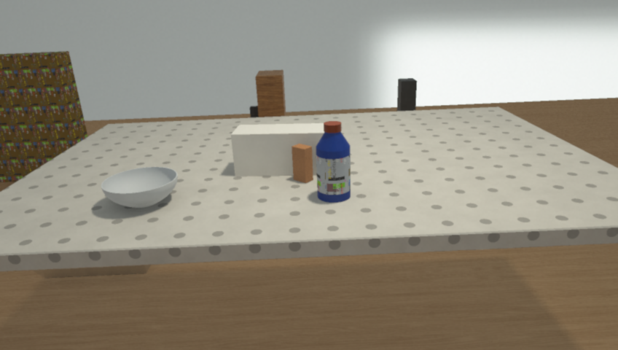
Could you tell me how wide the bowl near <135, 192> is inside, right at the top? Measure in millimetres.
124
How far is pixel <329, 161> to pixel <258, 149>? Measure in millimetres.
195
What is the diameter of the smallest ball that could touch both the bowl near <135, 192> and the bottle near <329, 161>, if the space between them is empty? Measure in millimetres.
247
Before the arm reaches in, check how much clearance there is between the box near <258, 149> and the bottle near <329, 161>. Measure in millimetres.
73
